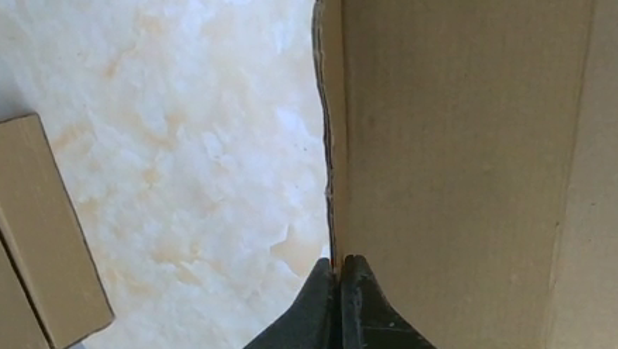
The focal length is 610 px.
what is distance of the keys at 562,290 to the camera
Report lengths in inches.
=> I can't spot any keys.
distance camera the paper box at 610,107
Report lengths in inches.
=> The paper box at 610,107 sits about 7.7 in away.
